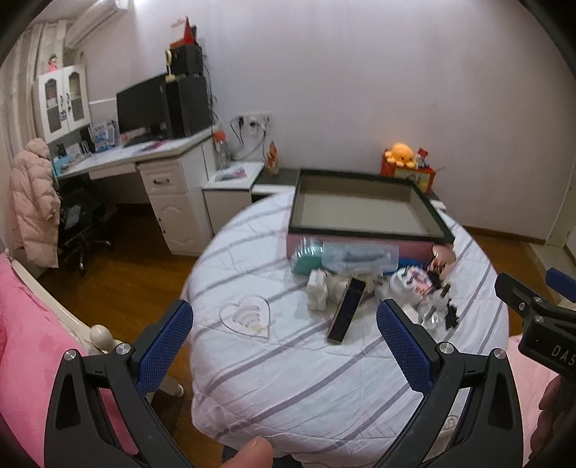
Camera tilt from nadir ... 52 degrees
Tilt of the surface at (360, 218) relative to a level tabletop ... 2 degrees
